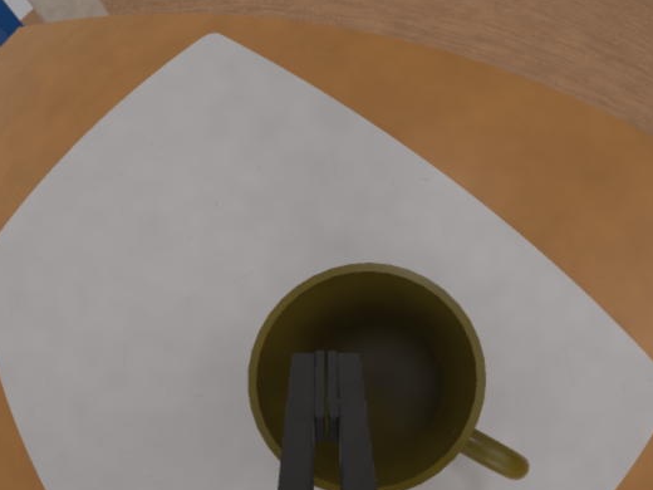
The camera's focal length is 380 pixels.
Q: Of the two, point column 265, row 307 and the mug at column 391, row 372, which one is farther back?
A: point column 265, row 307
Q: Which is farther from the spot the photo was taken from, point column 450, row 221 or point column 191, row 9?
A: point column 191, row 9
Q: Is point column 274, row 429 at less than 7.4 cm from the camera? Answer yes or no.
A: No
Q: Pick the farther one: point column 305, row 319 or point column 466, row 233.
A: point column 466, row 233
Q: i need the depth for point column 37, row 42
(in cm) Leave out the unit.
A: 48.3
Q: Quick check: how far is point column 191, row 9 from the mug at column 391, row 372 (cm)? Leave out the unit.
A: 195.4
